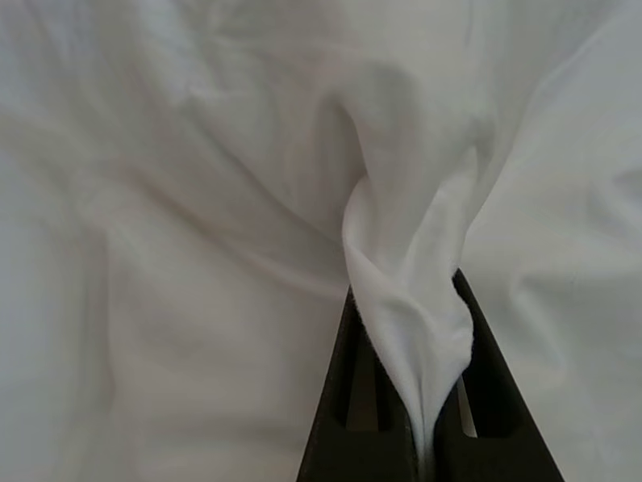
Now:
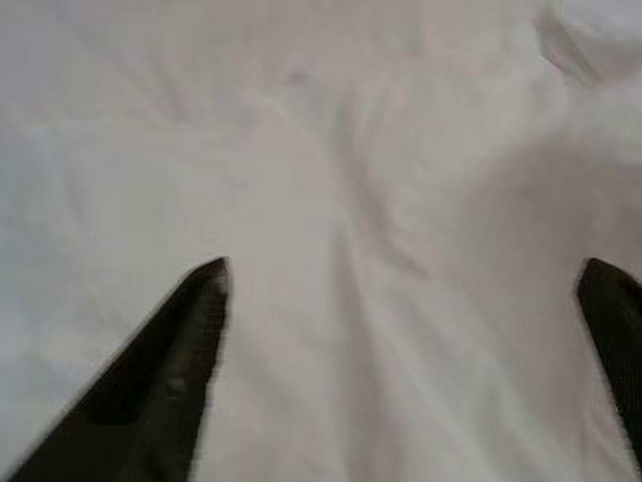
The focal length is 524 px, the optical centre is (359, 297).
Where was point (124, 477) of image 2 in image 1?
on the gripper
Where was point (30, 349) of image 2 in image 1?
out of view
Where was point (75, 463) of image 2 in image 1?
on the gripper
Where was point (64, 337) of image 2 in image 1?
out of view
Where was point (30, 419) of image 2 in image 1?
out of view
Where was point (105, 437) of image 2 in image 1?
on the gripper
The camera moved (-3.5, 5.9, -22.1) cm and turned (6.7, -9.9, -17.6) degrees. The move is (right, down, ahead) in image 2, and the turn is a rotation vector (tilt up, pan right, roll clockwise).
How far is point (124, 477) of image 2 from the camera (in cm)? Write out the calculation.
In image 1: it moves with the camera, so can't triangulate
Depth ~ 6.9 cm
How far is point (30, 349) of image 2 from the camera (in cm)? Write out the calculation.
In image 1: out of view, so can't triangulate
Depth ~ 28.9 cm
